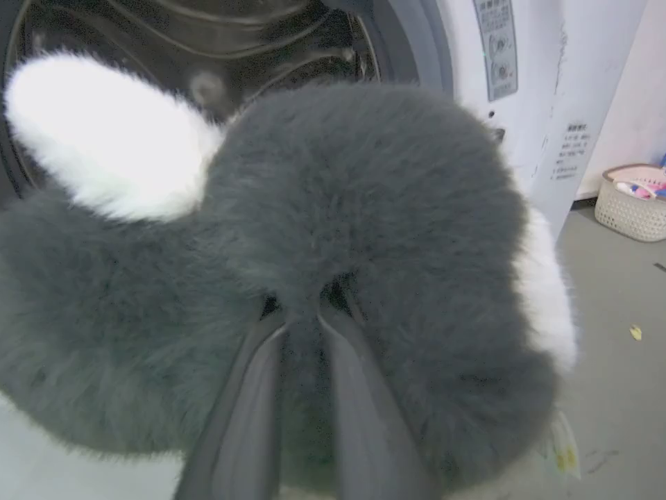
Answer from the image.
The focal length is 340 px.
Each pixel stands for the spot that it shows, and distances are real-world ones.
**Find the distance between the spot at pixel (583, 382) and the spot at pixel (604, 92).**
60.0 cm

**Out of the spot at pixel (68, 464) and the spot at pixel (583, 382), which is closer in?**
the spot at pixel (68, 464)

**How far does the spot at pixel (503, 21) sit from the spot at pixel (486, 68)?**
3.0 cm

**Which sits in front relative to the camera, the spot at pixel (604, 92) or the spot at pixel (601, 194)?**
the spot at pixel (604, 92)

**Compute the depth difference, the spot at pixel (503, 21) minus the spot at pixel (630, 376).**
-44.6 cm

